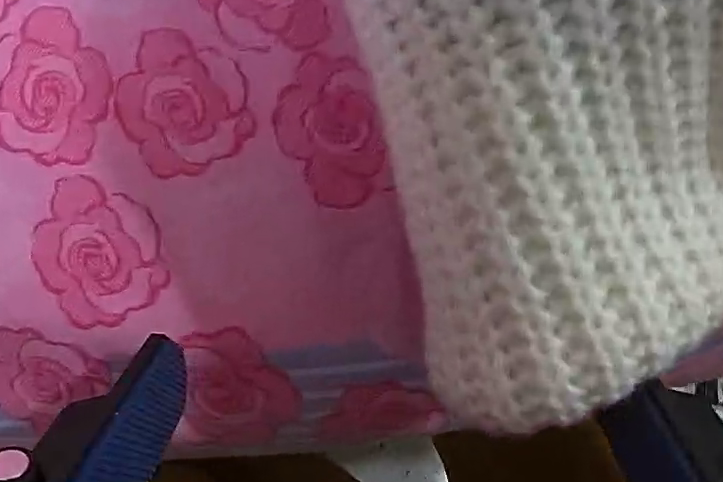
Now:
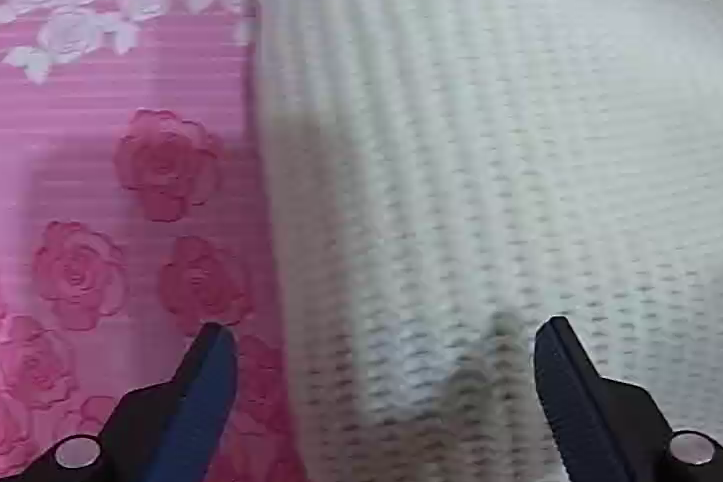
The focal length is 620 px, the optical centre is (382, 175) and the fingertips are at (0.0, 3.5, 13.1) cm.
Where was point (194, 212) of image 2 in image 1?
out of view
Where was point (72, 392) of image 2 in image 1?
[12, 7]
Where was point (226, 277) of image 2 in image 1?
out of view
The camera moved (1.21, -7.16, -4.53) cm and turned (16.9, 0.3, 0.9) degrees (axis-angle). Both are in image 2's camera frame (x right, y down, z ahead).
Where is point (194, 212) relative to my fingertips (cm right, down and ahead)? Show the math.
In image 1: out of view, so can't triangulate
Depth ≈ 20.2 cm
Right of the camera ≈ -6.3 cm
Down from the camera ≈ 1.3 cm
From the fingertips = (right, down, depth) - fingertips = (-6.3, 1.3, 20.2) - (0.0, 3.5, 13.1) = (-6.3, -2.2, 7.1) cm
Between the fingers? no
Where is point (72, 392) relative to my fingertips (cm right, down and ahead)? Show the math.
In image 1: (12, 7)
Lens distortion: too large to triangulate
Depth ≈ 17.6 cm
Right of the camera ≈ -10.2 cm
Down from the camera ≈ 7.1 cm
From the fingertips = (right, down, depth) - fingertips = (-10.2, 7.1, 17.6) - (0.0, 3.5, 13.1) = (-10.2, 3.6, 4.5) cm
Between the fingers? no
